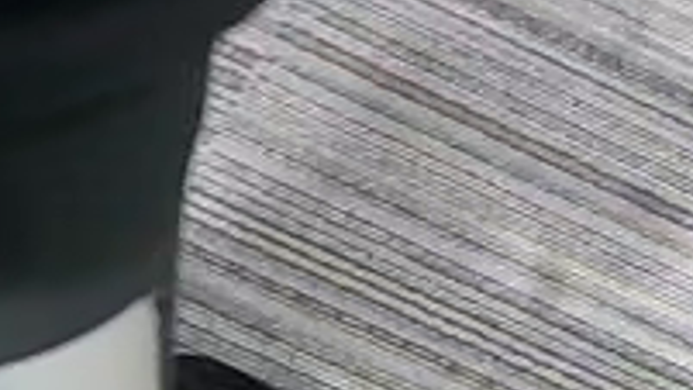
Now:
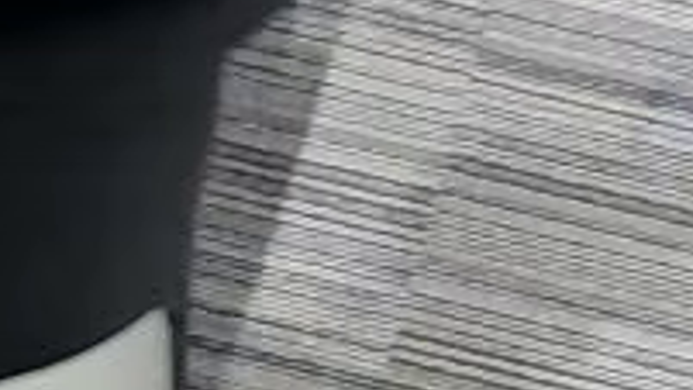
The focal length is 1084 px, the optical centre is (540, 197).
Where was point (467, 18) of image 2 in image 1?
out of view
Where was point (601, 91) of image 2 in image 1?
out of view
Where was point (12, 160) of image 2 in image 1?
on the gripper
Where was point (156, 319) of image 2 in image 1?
on the gripper
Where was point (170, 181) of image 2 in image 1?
on the gripper
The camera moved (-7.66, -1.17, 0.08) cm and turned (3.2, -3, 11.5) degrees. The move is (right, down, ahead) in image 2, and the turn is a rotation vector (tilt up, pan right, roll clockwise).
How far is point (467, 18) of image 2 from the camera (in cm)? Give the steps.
In image 1: out of view, so can't triangulate
Depth by eye ≈ 65.9 cm
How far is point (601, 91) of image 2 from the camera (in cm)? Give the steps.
In image 1: out of view, so can't triangulate
Depth by eye ≈ 64.5 cm
